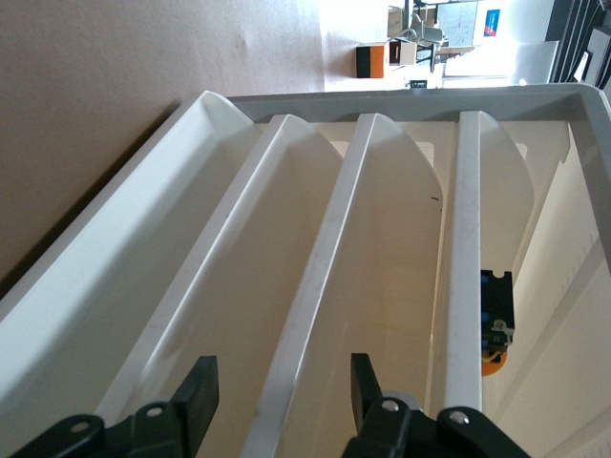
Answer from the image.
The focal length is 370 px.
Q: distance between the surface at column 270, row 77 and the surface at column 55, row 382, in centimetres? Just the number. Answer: 37.6
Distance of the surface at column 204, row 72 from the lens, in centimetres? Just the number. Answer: 32.1
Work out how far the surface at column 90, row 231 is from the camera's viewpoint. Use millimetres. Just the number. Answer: 204
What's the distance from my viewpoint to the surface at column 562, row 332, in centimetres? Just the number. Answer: 23.4
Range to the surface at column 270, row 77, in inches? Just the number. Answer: 17.4
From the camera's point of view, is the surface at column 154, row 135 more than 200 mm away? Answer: yes
